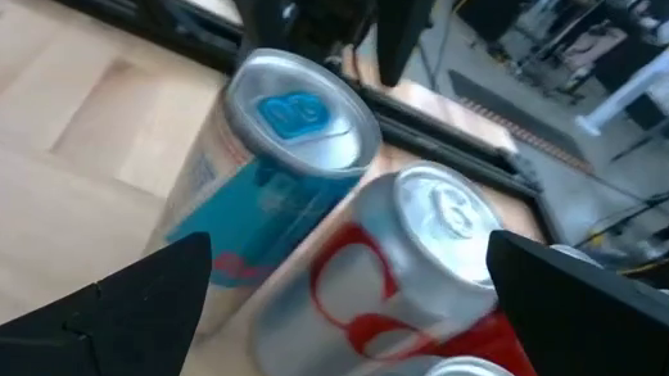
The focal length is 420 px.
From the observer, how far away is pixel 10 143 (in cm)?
21.3

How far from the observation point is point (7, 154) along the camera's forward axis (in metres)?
0.21

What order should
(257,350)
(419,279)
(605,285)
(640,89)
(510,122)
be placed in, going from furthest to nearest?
(640,89)
(510,122)
(257,350)
(419,279)
(605,285)

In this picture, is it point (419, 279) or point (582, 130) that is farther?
point (582, 130)

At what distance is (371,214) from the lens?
0.15m

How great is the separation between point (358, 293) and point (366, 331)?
15 mm

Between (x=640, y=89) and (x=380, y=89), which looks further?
(x=640, y=89)

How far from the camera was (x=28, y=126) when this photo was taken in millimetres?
267

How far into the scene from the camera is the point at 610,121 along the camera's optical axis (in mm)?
4001

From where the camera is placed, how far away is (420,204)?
0.15 m

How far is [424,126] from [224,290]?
0.42 meters

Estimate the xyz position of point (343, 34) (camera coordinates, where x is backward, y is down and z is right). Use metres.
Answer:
(-0.400, -0.150, 0.008)

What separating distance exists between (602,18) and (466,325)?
443.4 centimetres

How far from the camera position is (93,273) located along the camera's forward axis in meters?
0.20

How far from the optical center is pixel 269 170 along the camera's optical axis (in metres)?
0.12

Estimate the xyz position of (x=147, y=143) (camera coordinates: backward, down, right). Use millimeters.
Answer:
(-310, -34, -143)

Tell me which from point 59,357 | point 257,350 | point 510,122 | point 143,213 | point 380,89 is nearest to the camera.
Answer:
point 59,357

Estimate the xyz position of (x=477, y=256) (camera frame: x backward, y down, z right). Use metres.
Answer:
(-0.146, 0.023, 0.049)

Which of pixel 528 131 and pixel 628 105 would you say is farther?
pixel 628 105

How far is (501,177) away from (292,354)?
0.45 meters

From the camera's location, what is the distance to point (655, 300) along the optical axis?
2.75 inches

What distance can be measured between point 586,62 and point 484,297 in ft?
14.72

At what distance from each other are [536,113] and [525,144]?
723 mm
